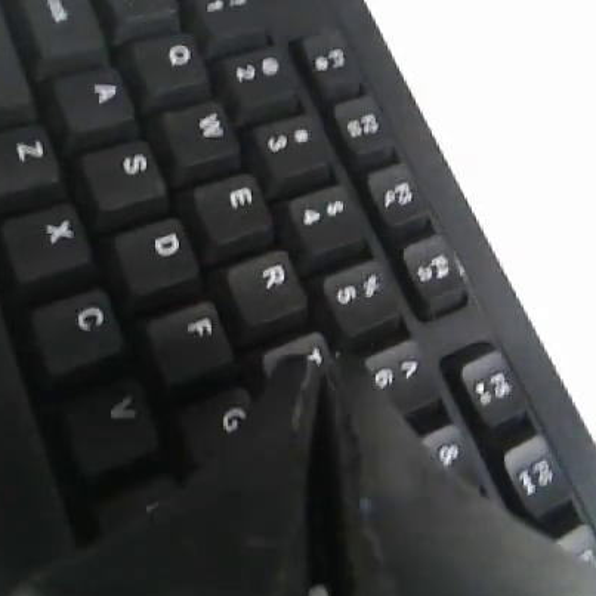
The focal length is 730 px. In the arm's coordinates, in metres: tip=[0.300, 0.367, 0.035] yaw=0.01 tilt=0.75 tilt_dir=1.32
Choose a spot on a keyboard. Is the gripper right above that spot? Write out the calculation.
Keyboard: pixel (142, 167)
Going straight down, the gripper lands at: (282, 458)
Error right in the image ≈ -0.033 m
Error up in the image ≈ 0.060 m
Image right, in the arm's axes = (cos(yaw), sin(yaw)) = (cos(0.01), sin(0.01)) = (1.000, 0.010)
Image up, in the arm's axes = (-sin(yaw), cos(yaw)) = (-0.010, 1.000)
Move = error right × image right + error up × image up = -0.033 × (1.000, 0.010) + 0.060 × (-0.010, 1.000) = (-0.034, 0.060) m
Goal = tip + move = (0.300, 0.367) + (-0.034, 0.060) = (0.266, 0.427) m
Distance to move = √((-0.034)² + 0.060²) = 0.069 m
Lined up (within 0.02 m)? 0.069 ≥ 0.02, so no
